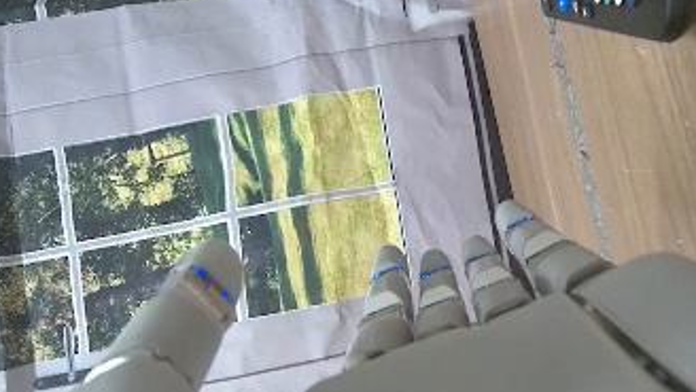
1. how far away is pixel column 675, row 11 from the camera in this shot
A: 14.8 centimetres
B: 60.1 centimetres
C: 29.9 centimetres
A
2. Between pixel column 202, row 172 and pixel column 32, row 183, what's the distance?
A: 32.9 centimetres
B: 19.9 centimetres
B
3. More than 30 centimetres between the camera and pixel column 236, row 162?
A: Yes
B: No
A
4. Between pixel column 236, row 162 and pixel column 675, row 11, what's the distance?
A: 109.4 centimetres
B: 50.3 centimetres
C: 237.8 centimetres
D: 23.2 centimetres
B
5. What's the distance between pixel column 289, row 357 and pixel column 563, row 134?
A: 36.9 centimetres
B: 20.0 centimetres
A
